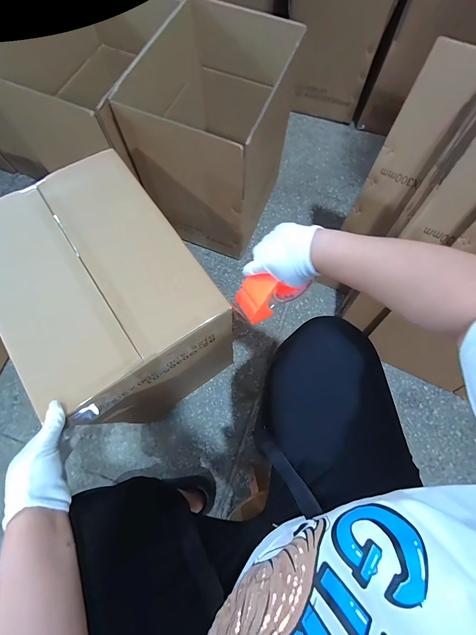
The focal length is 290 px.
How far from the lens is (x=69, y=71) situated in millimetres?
844

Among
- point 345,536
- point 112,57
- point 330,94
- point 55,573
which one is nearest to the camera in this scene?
point 345,536

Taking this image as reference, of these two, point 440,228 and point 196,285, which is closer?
point 196,285

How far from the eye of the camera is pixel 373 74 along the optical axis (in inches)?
37.57

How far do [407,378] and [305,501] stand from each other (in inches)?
24.39

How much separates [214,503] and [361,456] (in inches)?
18.36

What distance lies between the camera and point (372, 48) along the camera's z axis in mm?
895

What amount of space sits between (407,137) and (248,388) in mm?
716

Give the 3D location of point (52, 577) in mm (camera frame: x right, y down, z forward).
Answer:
(-180, 252, 285)

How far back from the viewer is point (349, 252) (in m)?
0.352

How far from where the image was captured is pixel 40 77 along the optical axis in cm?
80.7

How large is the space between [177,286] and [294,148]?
0.963 metres

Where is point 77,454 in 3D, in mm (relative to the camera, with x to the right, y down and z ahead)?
(-430, 367, 782)

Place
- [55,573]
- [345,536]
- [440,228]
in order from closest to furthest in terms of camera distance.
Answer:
[345,536], [55,573], [440,228]

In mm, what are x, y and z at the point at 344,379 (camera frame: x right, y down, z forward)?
(178, 104, 480)

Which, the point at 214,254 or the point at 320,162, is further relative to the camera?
the point at 320,162

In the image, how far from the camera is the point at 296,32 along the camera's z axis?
0.659 metres

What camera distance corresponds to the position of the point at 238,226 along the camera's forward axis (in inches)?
31.78

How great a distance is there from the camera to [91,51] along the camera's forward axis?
843 mm

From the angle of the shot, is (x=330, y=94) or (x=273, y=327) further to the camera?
(x=330, y=94)

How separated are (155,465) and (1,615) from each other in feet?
1.746

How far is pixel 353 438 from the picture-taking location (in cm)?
45.7

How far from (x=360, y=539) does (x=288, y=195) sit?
1046mm
